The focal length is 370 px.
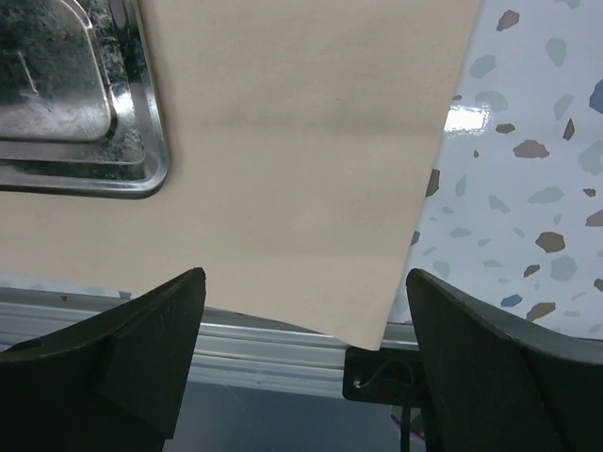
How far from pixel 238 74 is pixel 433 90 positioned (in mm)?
114

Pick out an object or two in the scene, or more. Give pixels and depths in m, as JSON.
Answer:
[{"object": "tray", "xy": [84, 114], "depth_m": 0.242}, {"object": "cloth", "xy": [301, 141], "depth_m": 0.237}]

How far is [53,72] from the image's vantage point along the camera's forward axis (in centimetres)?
23.0

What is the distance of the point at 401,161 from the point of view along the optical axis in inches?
9.29

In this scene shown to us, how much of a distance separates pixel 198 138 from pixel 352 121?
3.99 inches

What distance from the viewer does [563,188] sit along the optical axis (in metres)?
0.235

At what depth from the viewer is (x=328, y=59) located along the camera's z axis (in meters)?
0.209

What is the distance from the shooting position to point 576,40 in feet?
0.629

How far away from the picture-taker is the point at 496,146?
0.226 meters

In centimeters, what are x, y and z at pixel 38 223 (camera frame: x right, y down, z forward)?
(-22.2, -0.7, 30.0)

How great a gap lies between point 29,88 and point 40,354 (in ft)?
0.813

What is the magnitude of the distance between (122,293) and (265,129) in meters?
0.211

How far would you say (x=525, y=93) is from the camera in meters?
0.208

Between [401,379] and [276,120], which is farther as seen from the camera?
[401,379]

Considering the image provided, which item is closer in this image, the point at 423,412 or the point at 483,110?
the point at 483,110

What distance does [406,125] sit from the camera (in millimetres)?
224

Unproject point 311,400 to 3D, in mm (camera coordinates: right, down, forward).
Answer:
(2, 175, 382)

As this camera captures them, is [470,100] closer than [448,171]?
Yes
